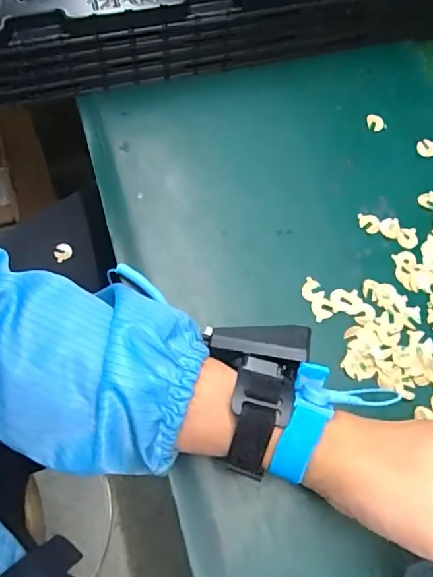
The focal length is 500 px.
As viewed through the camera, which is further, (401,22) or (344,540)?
(401,22)

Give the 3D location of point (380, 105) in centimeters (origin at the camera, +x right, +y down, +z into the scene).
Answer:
(16.2, -18.3, 46.8)

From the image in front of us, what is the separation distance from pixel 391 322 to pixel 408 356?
1.07 inches

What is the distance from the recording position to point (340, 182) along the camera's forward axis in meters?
0.442

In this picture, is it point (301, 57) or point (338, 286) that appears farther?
point (301, 57)

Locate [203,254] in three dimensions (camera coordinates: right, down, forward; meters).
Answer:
(-0.011, -0.032, 0.416)

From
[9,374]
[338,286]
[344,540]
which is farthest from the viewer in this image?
[338,286]

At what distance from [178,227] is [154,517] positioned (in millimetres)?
774

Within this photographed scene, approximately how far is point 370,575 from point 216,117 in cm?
37.6

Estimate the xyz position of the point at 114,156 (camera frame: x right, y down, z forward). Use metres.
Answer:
(-0.092, -0.122, 0.436)

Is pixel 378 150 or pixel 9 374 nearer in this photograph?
pixel 9 374

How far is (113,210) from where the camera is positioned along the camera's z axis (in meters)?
0.427

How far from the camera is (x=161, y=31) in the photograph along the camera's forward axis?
407mm

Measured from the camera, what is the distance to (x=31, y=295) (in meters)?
0.333

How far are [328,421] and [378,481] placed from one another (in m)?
0.040

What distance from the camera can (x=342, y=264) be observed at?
41.4 cm

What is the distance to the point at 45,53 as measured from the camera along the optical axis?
393 millimetres

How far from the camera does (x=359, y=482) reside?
0.281 metres

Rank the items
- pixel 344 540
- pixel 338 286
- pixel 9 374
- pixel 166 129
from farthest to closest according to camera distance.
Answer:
pixel 166 129, pixel 338 286, pixel 344 540, pixel 9 374

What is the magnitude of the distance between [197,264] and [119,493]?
764 mm

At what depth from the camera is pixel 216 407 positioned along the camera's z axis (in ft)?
1.022

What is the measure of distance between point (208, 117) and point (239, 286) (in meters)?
0.175

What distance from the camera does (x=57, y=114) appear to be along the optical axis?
3.477 ft
